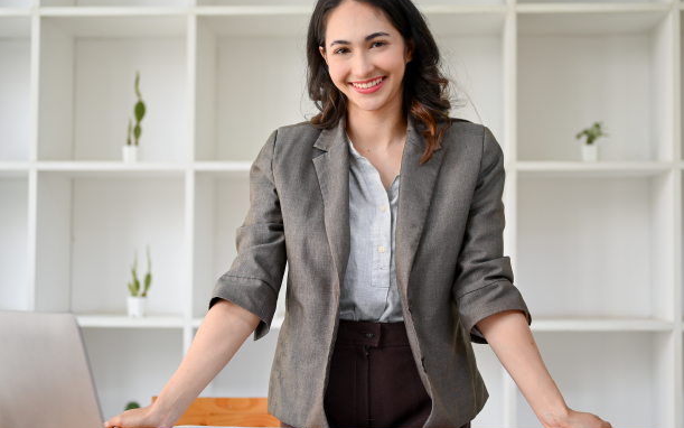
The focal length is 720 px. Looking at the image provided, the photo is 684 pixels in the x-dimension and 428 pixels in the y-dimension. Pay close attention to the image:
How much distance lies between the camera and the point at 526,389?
1281 mm

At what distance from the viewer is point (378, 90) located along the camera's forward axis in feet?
4.83

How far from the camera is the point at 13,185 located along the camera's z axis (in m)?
3.02

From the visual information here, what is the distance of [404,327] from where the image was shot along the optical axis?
1.43 meters

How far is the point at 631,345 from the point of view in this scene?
9.36 feet

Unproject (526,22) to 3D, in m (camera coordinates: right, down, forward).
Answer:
(0.68, -0.70, 2.67)

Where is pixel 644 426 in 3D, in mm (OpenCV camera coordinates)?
(1188, 834, 2838)

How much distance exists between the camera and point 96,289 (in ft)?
9.80

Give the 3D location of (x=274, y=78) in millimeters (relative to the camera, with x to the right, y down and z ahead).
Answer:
(-276, -554, 2972)

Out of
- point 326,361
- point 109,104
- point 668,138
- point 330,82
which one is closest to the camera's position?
point 326,361

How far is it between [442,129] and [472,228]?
22cm

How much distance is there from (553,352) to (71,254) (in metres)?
2.00

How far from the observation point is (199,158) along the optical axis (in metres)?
2.67

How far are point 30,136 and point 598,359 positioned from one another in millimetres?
2331

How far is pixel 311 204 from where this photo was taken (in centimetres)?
146

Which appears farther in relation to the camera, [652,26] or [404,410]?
[652,26]

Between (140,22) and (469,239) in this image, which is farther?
(140,22)

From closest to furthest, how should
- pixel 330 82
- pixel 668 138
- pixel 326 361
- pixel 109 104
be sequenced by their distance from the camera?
pixel 326 361, pixel 330 82, pixel 668 138, pixel 109 104

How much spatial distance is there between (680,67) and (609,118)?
1.09ft

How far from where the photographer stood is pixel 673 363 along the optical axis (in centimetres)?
246

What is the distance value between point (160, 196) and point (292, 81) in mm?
724

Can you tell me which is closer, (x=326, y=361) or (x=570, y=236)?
(x=326, y=361)

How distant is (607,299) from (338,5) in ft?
6.20
